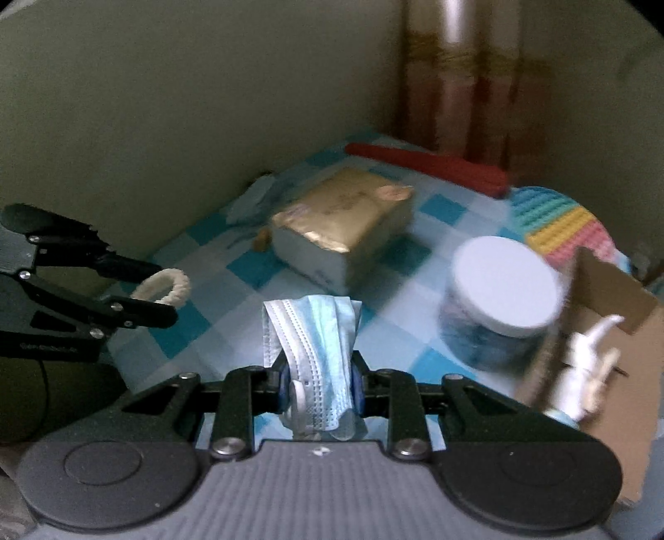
Input: Tell me the distance from the camera to point (449, 65). I need it in centimetres. Number only.
Output: 40.3
Input: Tell which is farther away: point (314, 247) or point (311, 84).
Output: point (311, 84)
Input: please estimate depth for point (434, 106)
I need it in centimetres. Number only.
Output: 54.1
